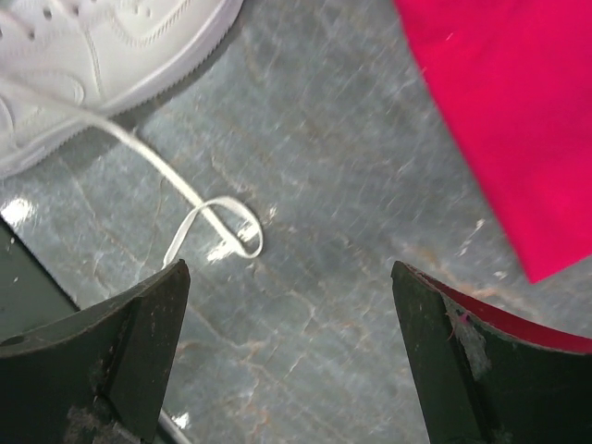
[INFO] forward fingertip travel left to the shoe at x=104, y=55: 13.8 cm.
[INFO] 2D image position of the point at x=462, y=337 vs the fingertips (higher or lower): Lower.
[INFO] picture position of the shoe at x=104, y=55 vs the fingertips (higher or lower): Higher.
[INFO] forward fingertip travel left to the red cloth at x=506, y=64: 16.2 cm.
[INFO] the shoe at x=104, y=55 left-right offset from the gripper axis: Left 11.3 cm.
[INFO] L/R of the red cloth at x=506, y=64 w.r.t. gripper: Right.
